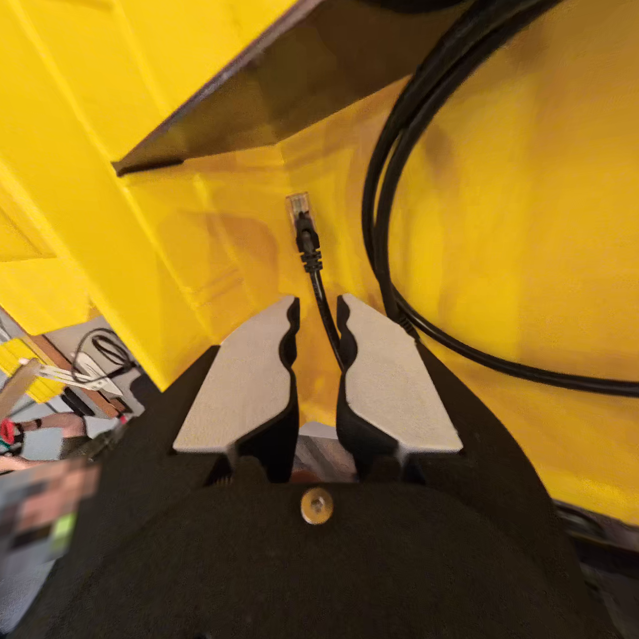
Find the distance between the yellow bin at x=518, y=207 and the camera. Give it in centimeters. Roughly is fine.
10 cm
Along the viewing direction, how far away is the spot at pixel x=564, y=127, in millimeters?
83 mm
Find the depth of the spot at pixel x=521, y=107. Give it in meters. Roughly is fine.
0.09 m
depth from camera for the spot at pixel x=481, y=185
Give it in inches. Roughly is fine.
4 in
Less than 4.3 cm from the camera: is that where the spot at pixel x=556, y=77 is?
nope
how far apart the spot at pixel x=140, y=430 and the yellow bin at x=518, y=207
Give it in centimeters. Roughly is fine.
14 cm
